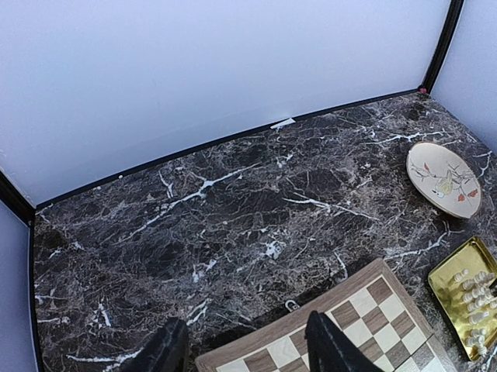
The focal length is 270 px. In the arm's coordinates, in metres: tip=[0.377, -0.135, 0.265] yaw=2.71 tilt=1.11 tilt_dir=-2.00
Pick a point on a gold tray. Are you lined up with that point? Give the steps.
Gold tray: pixel (443, 283)
Going straight down, the gripper lands at: (247, 358)
Error right in the image ≈ 0.316 m
Error up in the image ≈ 0.071 m
Image right, in the arm's axes = (cos(yaw), sin(yaw)) = (cos(2.71), sin(2.71)) = (-0.908, 0.418)
Image up, in the arm's axes = (-sin(yaw), cos(yaw)) = (-0.418, -0.908)
Move = error right * image right + error up * image up = 0.316 * (-0.908, 0.418) + 0.071 * (-0.418, -0.908) = (-0.317, 0.068) m
Target = tip + move = (0.377, -0.135) + (-0.317, 0.068) = (0.060, -0.067) m
Length of the move = sqrt((-0.317)^2 + 0.068^2) = 0.324 m
Lined up (within 0.02 m)? 0.324 >= 0.02, so no
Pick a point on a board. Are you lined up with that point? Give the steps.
Board: pixel (370, 306)
Going straight down, the gripper lands at: (247, 358)
Error right in the image ≈ 0.161 m
Error up in the image ≈ 0.053 m
Image right, in the arm's axes = (cos(yaw), sin(yaw)) = (cos(2.71), sin(2.71)) = (-0.908, 0.418)
Image up, in the arm's axes = (-sin(yaw), cos(yaw)) = (-0.418, -0.908)
Move = error right * image right + error up * image up = 0.161 * (-0.908, 0.418) + 0.053 * (-0.418, -0.908) = (-0.168, 0.019) m
Target = tip + move = (0.377, -0.135) + (-0.168, 0.019) = (0.209, -0.116) m
Length of the move = sqrt((-0.168)^2 + 0.019^2) = 0.169 m
Lined up (within 0.02 m)? 0.169 >= 0.02, so no
